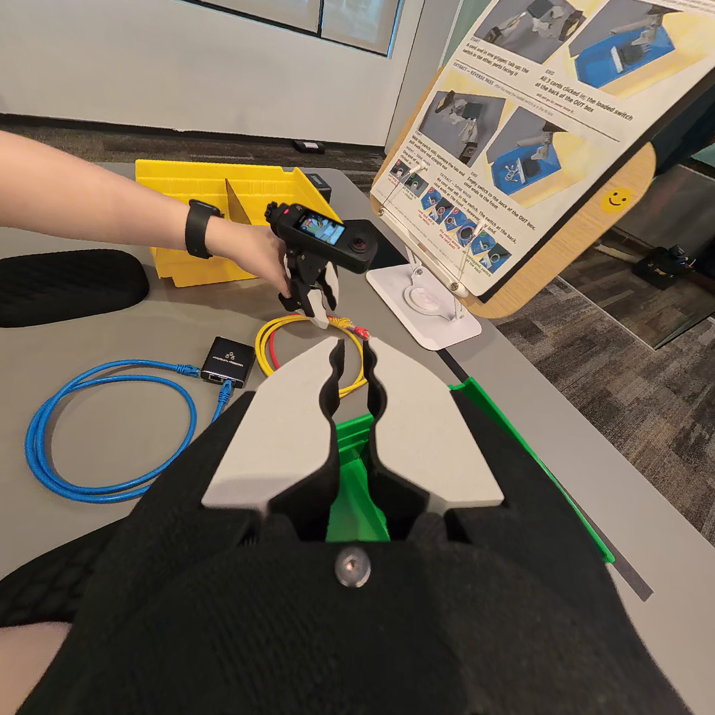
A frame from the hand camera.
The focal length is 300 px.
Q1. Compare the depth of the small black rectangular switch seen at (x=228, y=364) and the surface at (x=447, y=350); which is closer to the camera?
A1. the small black rectangular switch seen at (x=228, y=364)

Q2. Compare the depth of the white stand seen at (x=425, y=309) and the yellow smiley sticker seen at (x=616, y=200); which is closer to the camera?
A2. the yellow smiley sticker

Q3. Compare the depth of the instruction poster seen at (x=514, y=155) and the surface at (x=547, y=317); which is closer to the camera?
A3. the instruction poster seen at (x=514, y=155)

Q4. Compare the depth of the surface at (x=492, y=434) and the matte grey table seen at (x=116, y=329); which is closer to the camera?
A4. the surface at (x=492, y=434)

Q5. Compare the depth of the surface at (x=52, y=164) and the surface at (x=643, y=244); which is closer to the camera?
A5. the surface at (x=52, y=164)

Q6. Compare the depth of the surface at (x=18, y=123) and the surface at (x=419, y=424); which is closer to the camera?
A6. the surface at (x=419, y=424)

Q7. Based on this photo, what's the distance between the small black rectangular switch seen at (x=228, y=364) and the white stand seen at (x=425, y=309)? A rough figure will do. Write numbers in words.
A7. thirty-seven centimetres

